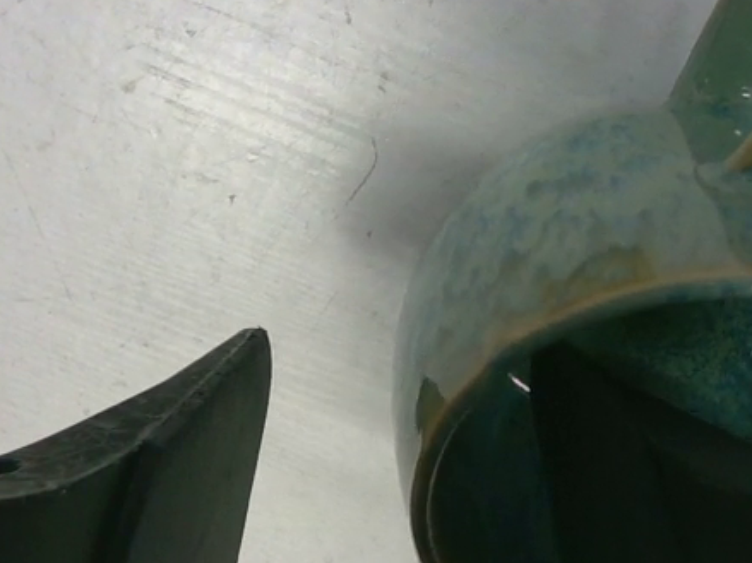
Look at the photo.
Find the distance between the mug at 699,240 and the camera.
A: 0.047 meters
B: 0.090 meters
Answer: B
Is the mug at 699,240 positioned to the left or right of the gripper in this frame?
A: left
B: right
Answer: B
